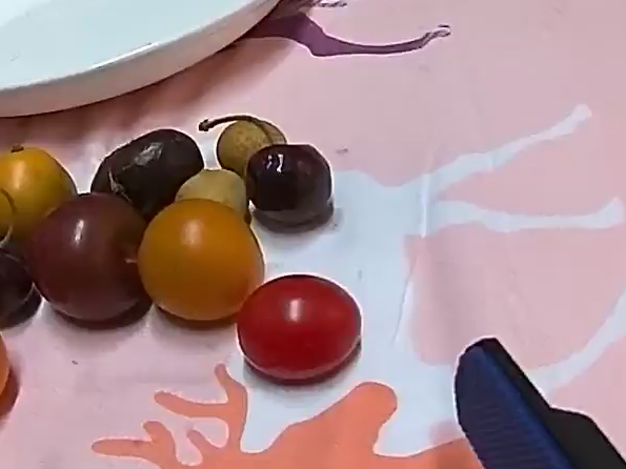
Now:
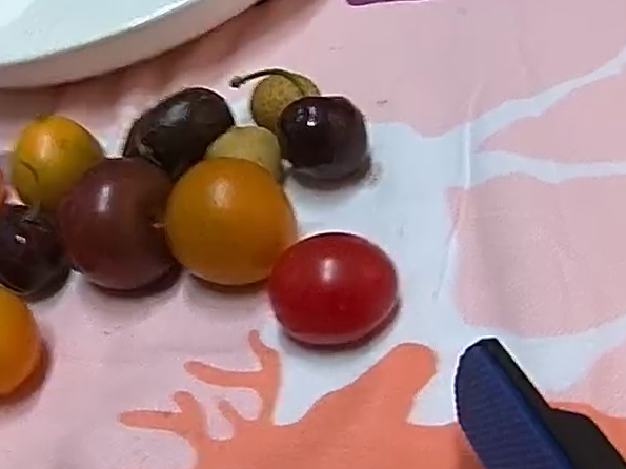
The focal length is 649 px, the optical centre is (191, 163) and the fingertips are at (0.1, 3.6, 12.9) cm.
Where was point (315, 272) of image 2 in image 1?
[283, 311]
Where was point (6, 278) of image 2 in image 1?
out of view
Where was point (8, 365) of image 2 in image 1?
out of view
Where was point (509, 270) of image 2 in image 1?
[463, 313]
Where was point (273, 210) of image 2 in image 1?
[242, 250]
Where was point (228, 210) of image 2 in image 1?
[200, 248]
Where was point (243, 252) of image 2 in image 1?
[213, 289]
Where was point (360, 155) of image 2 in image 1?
[323, 201]
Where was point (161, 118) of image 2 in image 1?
[134, 157]
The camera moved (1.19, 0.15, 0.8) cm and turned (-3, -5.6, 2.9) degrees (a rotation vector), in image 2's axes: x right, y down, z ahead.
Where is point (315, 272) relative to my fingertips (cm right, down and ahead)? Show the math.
Same point in image 1: (283, 311)
Lens distortion: small
Corrected for the turn = (283, 311) rotated by (3, 5.6, -2.9) degrees = (354, 272)
Shift in x = 354 − 315 = 39 px
Pixels from centre = 354 − 191 = 163 px
Depth = (focal length × move right − pixels from centre × move ahead) ÷ shift = (649 × 1.19 − 163 × 0.8) ÷ 39 = (772.31 − 130.4) ÷ 39 = 641.91 ÷ 39 = 16.5 cm
Right of the camera = (x − centre x) × depth ÷ focal length = (315 − 191) × 16.5 ÷ 649 = 3.2 cm
Down from the camera = (y − centre y) × depth ÷ focal length = (272 − 163) × 16.5 ÷ 649 = 2.8 cm
Offset = (right, down, depth) − fingertips = (3.2, 2.8, 16.5) − (0.1, 3.6, 12.9) = (3.1, -0.8, 3.6) cm
Between the fingers? no
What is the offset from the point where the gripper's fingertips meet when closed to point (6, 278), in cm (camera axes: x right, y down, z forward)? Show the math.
Same point in image 1: out of view, so can't triangulate
Depth by eye ≈ 20.2 cm
Right of the camera ≈ -6.0 cm
Down from the camera ≈ 3.7 cm
Offset = (right, down, depth) − fingertips = (-6.0, 3.7, 20.2) − (0.1, 3.6, 12.9) = (-6.1, 0.1, 7.3) cm
Between the fingers? no
